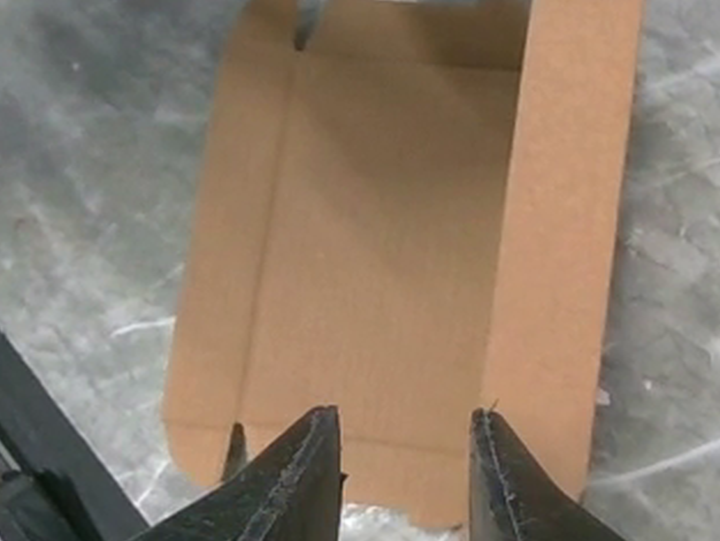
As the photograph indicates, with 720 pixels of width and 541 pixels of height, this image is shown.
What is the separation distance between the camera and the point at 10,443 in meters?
0.317

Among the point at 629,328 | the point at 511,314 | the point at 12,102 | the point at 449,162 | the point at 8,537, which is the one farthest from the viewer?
the point at 12,102

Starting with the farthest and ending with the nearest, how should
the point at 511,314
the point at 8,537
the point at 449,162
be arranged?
the point at 8,537, the point at 449,162, the point at 511,314

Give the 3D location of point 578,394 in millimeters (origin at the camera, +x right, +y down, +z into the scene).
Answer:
(45, 25, 181)

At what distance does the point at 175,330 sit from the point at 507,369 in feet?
0.495

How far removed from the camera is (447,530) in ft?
0.879

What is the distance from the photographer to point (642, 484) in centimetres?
25.5

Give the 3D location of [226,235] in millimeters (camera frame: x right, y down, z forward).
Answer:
(-43, -11, 304)

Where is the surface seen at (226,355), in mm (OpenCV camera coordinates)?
(-43, 28, 296)

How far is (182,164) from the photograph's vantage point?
0.316 m

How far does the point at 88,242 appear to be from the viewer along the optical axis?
320 millimetres

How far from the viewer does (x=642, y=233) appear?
0.268 metres

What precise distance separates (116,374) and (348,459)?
0.284 feet

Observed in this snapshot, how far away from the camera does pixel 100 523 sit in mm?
303

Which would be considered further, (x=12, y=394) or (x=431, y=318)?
(x=12, y=394)

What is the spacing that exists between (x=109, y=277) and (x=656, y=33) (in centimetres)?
19.6

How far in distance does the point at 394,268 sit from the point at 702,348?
0.096 metres

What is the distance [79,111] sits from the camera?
33.1 centimetres

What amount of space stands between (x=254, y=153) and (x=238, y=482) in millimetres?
207

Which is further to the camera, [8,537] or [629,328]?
[8,537]

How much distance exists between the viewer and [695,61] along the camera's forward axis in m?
0.273

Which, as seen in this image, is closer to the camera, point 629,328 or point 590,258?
point 590,258

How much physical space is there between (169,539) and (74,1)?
28.9 cm
